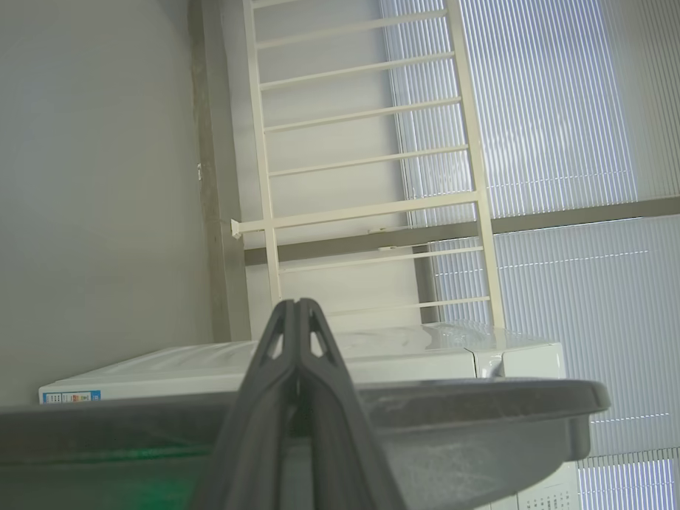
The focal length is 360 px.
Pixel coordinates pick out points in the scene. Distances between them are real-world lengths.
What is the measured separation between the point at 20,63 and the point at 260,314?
934mm

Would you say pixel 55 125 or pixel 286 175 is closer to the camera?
pixel 55 125

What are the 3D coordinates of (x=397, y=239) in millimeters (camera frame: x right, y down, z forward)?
(184, -51, 1213)

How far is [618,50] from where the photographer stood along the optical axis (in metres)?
1.238

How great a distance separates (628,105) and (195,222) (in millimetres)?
1471

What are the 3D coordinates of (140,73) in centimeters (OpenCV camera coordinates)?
(-52.2, -47.7, 87.7)

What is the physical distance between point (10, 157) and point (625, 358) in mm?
1713

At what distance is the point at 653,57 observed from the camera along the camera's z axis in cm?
123.4

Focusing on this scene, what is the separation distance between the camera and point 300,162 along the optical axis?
3.990ft

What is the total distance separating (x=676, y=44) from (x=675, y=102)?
0.654 feet

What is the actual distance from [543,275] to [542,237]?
128 millimetres

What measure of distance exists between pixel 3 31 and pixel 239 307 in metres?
0.891

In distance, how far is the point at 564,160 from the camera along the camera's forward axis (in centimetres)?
125.5

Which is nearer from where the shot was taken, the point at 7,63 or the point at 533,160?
the point at 7,63

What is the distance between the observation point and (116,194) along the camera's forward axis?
75.5 cm

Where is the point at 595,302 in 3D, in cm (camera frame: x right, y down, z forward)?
(83.6, 15.5, 126.1)

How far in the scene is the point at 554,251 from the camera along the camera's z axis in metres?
1.263

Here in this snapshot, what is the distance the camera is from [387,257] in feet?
3.993

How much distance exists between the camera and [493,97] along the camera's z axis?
125.4 centimetres

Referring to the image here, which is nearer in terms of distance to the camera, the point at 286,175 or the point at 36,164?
the point at 36,164

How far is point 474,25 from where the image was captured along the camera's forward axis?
1.247 meters
